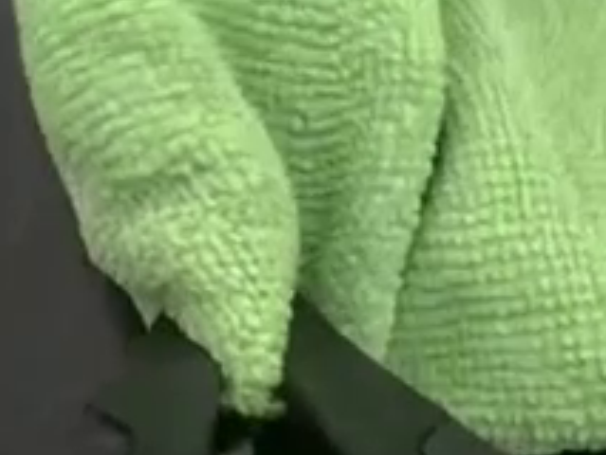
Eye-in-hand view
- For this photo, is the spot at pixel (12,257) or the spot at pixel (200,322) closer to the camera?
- the spot at pixel (200,322)
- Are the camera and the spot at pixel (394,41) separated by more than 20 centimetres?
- no
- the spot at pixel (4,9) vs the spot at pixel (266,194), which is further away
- the spot at pixel (4,9)
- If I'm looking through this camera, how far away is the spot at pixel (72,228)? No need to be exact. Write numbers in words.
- twelve centimetres
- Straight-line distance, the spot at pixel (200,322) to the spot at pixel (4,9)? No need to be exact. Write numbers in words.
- seven centimetres
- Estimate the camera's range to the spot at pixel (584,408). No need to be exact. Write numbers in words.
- twelve centimetres
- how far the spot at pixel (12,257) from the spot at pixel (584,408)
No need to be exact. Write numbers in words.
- seven centimetres
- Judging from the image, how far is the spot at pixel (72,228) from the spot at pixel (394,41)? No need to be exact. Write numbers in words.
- five centimetres
